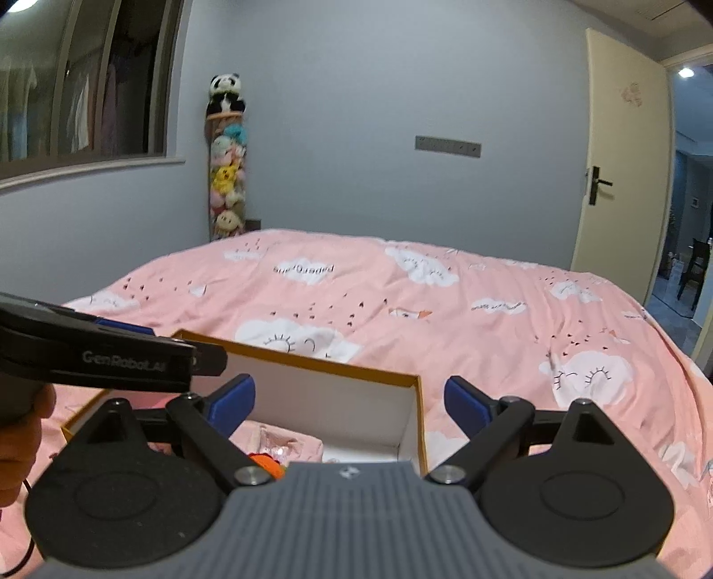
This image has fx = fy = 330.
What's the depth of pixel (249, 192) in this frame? 93.7 inches or so.
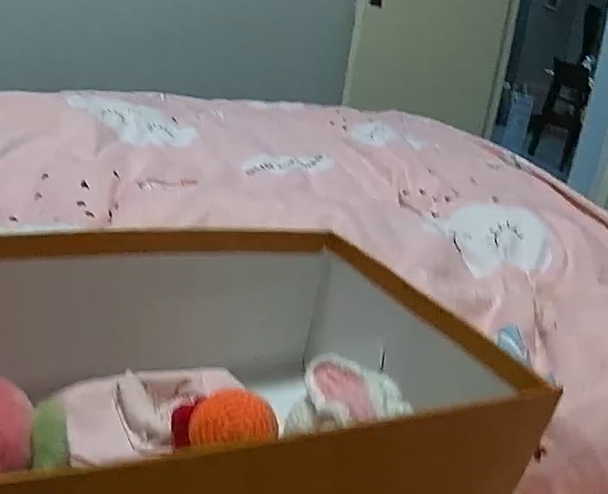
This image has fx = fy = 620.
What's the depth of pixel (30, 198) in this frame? 26.5 inches or so.
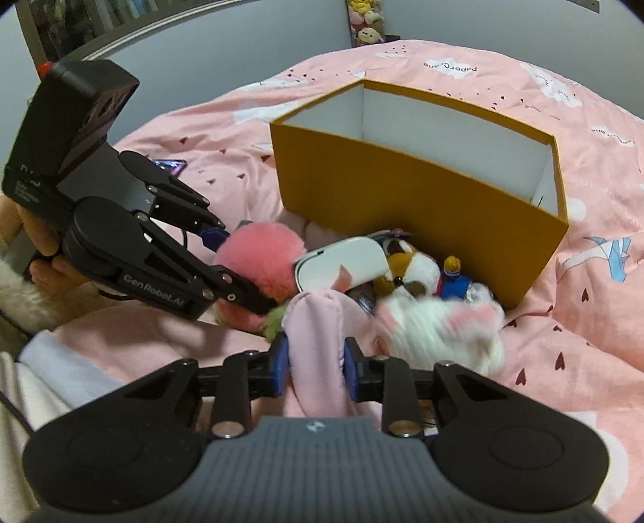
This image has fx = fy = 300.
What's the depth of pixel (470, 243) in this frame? 9.8 inches or so.
